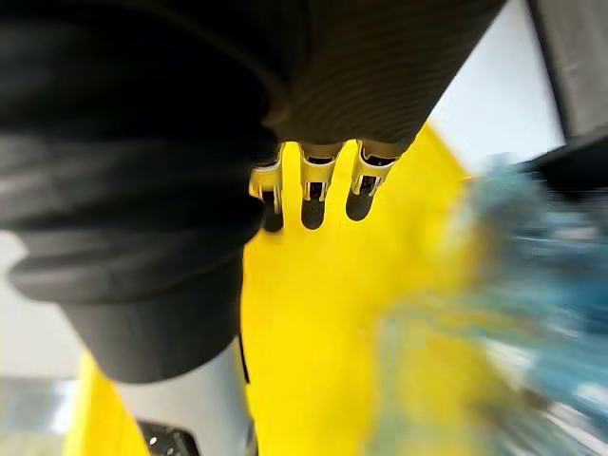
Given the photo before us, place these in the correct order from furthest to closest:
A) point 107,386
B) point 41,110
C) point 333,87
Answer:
point 107,386 > point 333,87 > point 41,110

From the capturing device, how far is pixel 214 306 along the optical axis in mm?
60

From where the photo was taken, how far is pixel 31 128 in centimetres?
3.7

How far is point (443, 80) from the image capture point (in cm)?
6.4

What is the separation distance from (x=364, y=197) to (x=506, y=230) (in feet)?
0.412

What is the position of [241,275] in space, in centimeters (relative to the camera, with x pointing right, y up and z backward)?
(-1.3, -0.9, -6.8)

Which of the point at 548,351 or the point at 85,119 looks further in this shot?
the point at 548,351

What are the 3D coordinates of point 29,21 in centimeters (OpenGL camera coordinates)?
(-3.0, 2.5, -3.1)

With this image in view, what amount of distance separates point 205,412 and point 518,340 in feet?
0.686

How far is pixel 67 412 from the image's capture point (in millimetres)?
175

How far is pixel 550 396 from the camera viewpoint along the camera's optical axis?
0.167 meters

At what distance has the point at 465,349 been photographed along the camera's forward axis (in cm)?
20.4

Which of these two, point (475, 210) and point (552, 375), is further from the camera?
point (475, 210)

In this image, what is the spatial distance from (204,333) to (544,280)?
0.203 metres

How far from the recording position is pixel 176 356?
59 mm

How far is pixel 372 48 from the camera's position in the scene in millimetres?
52

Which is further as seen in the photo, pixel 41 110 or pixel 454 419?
pixel 454 419

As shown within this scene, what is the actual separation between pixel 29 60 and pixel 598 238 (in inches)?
9.45

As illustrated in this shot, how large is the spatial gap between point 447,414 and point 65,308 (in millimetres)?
230

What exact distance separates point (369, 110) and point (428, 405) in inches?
8.21

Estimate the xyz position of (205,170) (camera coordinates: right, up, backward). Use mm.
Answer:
(-15, 12, -49)

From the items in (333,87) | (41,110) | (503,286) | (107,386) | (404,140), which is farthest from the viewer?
(503,286)

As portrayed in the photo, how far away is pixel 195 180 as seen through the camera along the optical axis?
0.049 m
